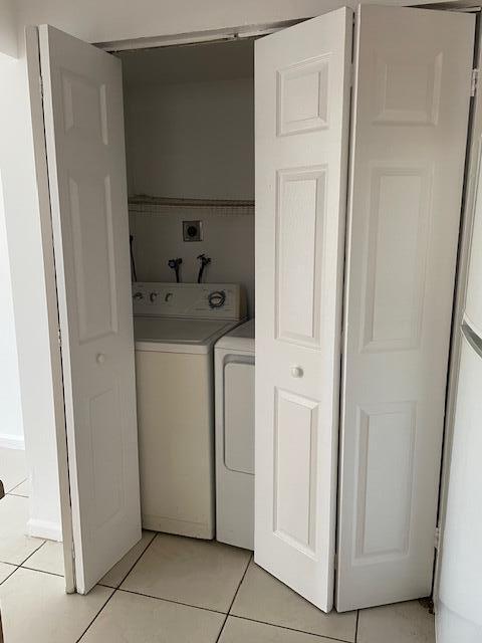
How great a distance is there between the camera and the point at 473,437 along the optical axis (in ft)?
4.09

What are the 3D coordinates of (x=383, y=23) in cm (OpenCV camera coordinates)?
(43, -91, 152)

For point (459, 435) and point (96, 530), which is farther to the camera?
point (96, 530)

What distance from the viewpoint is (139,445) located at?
2.35 metres

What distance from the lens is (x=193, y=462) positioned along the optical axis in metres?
2.28

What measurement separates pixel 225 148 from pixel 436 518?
212 cm

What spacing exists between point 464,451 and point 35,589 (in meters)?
1.77

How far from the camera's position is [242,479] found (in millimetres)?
2217

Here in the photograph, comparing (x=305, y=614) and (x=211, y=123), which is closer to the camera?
(x=305, y=614)

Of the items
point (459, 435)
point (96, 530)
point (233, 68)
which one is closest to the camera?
point (459, 435)

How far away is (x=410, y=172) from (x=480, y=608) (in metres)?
1.24

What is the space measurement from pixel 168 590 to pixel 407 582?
955 mm

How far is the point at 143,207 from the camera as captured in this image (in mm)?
2973

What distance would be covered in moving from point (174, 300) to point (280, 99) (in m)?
1.36

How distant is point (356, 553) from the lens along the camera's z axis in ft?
6.10

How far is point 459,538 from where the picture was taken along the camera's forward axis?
4.38 ft

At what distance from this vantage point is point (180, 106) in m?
2.82

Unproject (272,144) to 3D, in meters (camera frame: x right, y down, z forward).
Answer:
(0.11, -0.63, 1.76)

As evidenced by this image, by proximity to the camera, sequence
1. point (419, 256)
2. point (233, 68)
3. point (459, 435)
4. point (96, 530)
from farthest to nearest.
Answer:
point (233, 68)
point (96, 530)
point (419, 256)
point (459, 435)

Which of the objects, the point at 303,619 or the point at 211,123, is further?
the point at 211,123

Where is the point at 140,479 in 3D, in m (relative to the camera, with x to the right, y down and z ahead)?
(-0.48, 0.76, 2.37)

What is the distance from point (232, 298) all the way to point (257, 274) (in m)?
0.84

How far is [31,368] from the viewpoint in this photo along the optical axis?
224 centimetres
